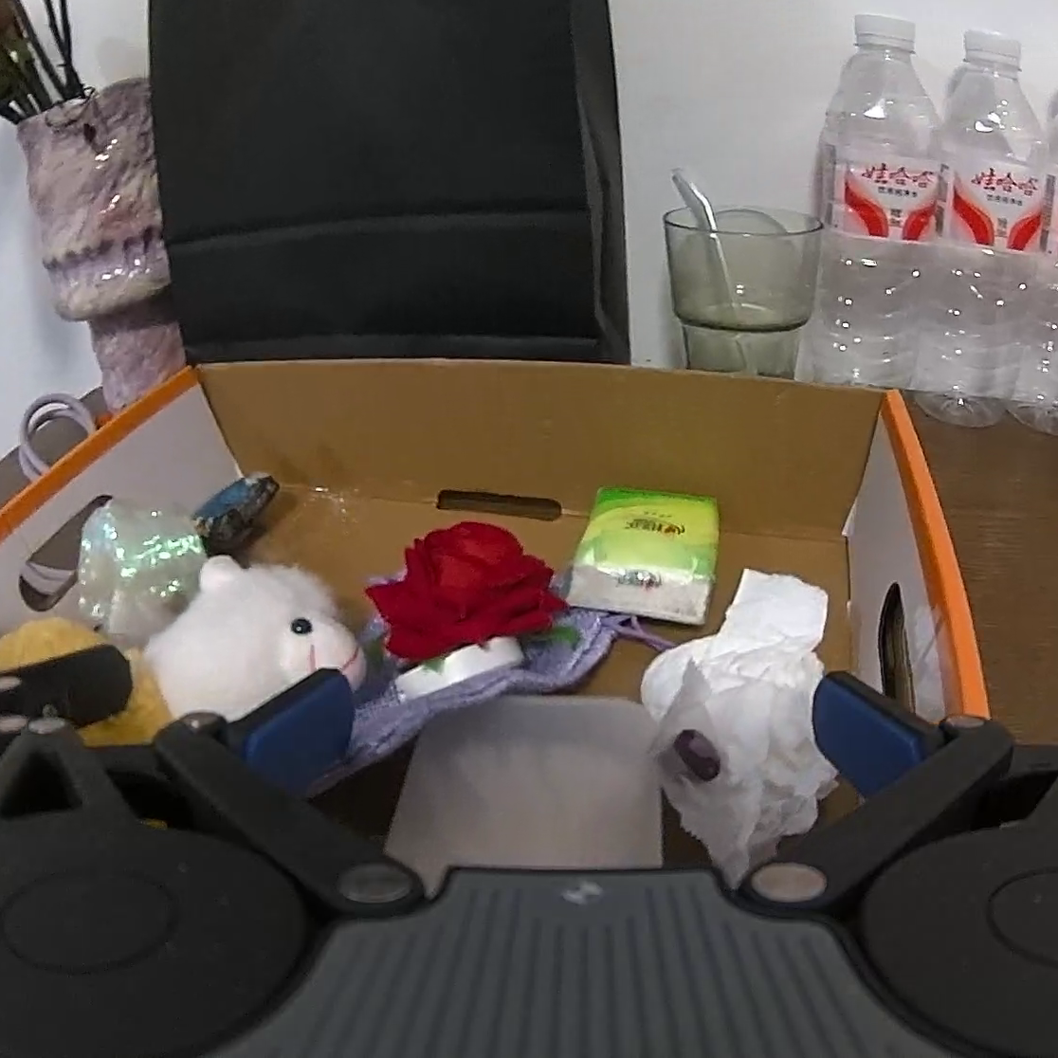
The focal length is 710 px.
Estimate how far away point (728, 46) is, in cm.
33.5
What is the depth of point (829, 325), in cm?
37.1
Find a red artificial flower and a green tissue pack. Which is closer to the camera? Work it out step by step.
Red artificial flower: at (474, 585), depth ≈ 21.1 cm
Green tissue pack: at (647, 555), depth ≈ 24.3 cm
Depths: 21.1 < 24.3
Closer to the camera: red artificial flower
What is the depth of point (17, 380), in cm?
60.0
